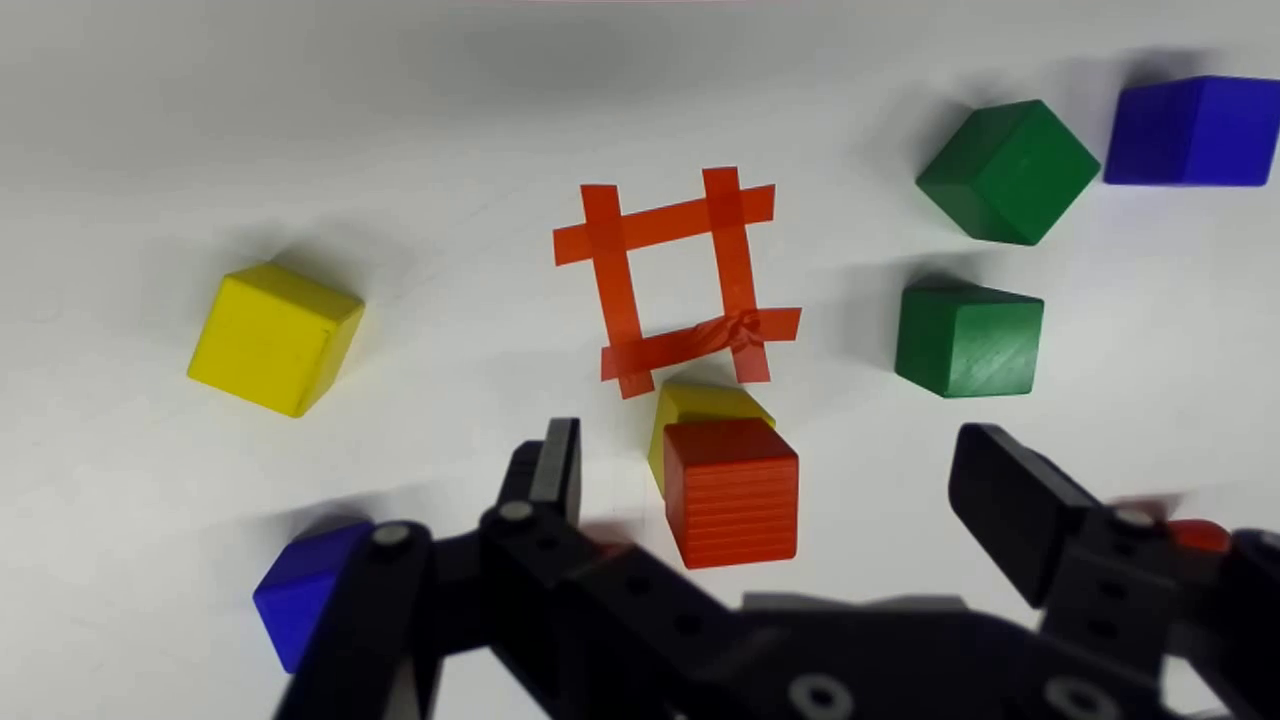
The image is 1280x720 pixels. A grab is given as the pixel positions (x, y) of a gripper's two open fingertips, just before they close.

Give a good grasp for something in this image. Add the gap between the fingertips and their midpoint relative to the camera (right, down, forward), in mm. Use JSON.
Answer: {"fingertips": [[209, 302], [362, 365]], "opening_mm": 72, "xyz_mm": [-161, -11, 323]}

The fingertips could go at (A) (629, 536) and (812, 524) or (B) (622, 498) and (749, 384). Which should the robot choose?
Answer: A

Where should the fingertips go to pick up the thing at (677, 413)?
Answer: [[684, 559], [780, 406]]

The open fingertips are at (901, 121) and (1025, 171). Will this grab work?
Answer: No

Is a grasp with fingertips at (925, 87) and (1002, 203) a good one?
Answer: No

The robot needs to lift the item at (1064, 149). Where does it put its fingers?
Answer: [[919, 222], [1040, 96]]

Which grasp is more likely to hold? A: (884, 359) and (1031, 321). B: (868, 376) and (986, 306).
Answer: A

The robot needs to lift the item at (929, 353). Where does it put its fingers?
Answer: [[920, 402], [992, 267]]

